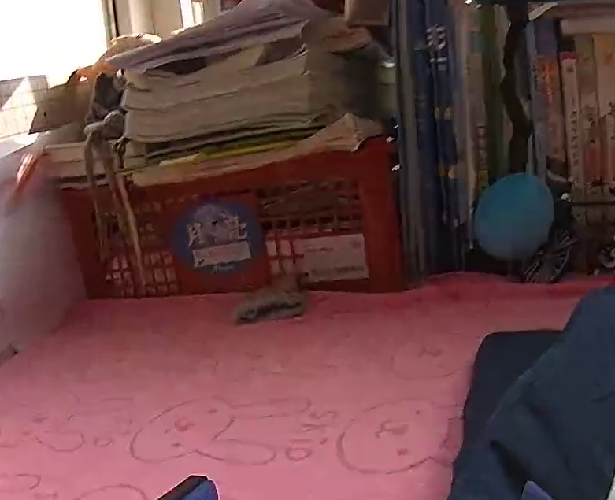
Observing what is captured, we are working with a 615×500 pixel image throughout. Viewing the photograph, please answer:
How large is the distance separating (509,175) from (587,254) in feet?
0.343

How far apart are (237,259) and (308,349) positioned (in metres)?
0.184

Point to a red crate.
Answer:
(251,230)

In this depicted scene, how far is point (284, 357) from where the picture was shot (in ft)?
1.409

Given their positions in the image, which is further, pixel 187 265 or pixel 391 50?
pixel 187 265

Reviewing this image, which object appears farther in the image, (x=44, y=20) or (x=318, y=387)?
(x=44, y=20)

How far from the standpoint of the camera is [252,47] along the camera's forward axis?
499 millimetres

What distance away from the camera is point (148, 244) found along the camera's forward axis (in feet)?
2.048

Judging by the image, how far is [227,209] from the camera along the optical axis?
58.2cm

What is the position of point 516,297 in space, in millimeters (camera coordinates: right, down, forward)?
(173, 37, 466)

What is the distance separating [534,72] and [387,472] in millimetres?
387

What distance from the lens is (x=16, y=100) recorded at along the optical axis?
1.999 feet

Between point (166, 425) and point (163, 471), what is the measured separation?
54mm

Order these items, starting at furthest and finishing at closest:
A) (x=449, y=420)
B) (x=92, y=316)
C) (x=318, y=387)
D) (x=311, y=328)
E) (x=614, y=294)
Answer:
(x=92, y=316) → (x=311, y=328) → (x=318, y=387) → (x=449, y=420) → (x=614, y=294)

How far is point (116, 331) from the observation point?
549 millimetres

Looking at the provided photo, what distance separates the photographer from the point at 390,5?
48.4cm

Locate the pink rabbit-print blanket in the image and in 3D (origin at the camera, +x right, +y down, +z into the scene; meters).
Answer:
(188, 403), at (-0.082, 0.101, 0.383)

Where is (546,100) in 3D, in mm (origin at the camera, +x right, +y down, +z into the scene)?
(213, -144, 499)

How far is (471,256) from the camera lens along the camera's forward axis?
524 millimetres
